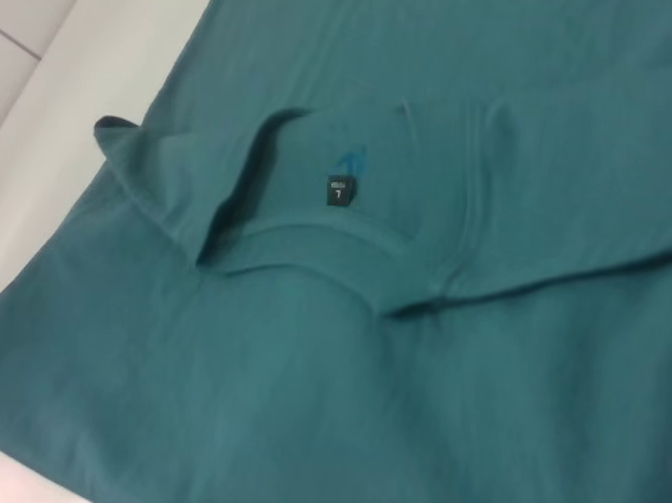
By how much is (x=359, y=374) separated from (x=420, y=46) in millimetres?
174

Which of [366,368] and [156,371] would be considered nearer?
[366,368]

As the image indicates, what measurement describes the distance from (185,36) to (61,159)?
6.40 inches

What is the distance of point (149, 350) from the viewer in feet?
1.409

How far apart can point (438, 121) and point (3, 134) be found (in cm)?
68.4

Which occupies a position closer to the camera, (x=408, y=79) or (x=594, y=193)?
(x=594, y=193)

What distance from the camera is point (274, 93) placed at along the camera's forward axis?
0.486 meters

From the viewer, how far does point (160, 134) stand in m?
0.557

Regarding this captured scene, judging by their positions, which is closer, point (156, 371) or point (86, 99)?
point (156, 371)

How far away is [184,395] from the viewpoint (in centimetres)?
38.6

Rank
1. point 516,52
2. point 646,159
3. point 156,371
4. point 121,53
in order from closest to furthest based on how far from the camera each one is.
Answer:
point 646,159 < point 516,52 < point 156,371 < point 121,53

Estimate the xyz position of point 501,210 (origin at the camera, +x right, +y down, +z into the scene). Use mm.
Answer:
(59, -15, 300)

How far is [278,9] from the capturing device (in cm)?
54.2

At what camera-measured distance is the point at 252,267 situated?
40.4cm

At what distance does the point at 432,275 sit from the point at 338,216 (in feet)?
0.249

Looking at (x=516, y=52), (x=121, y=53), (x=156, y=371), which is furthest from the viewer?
(x=121, y=53)

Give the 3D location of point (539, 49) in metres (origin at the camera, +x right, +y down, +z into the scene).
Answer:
(0.081, -0.081, 0.335)

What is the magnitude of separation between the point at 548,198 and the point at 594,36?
7.3 cm

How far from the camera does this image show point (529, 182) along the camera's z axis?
295mm

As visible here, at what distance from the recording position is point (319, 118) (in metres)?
0.427

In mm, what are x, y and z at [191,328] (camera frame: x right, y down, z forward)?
(-70, 38, 414)

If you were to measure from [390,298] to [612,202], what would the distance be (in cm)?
9.1

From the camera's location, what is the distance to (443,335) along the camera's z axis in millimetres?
293
